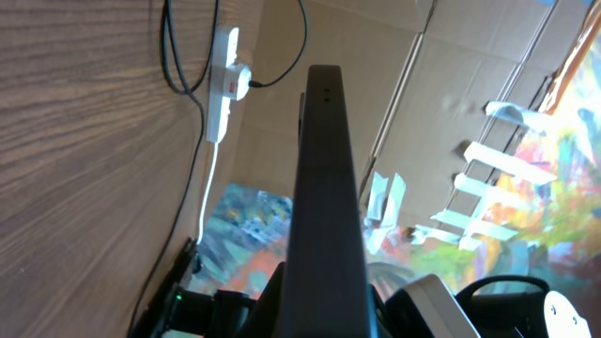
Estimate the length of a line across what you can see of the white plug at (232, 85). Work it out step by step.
True size ≈ 6.2 cm
Endpoints: (211, 84), (248, 86)
Apparent size = √((248 − 211)² + (86 − 84)²) = 37 px
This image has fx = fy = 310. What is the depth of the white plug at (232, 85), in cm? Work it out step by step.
Distance = focal length × true size ÷ apparent size = 310 × 6.2 ÷ 37 = 51.9 cm
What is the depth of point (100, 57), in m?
0.220
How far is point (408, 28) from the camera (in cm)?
84.9
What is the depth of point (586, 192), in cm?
106.8
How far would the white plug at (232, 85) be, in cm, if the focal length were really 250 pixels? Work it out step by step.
Distance = focal length × true size ÷ apparent size = 250 × 6.2 ÷ 37 = 41.9 cm
